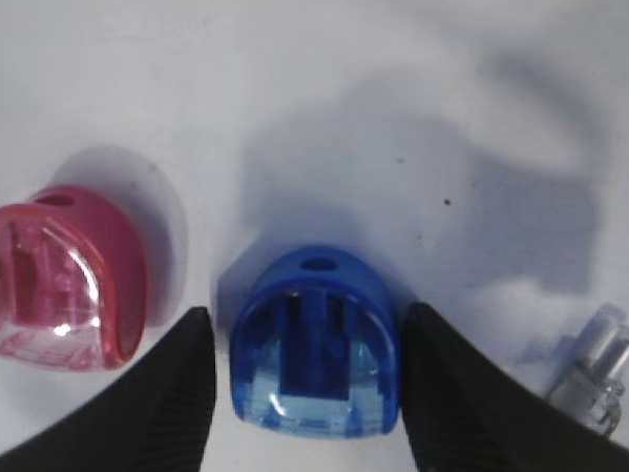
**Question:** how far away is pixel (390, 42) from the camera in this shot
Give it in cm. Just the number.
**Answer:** 10.2

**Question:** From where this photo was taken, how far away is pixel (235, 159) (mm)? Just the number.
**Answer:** 114

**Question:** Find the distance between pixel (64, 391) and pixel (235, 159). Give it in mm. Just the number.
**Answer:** 81

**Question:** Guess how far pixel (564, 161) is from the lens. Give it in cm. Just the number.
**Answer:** 10.6

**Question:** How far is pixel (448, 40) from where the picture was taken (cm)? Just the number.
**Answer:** 10.1

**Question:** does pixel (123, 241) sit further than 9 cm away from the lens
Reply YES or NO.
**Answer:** YES

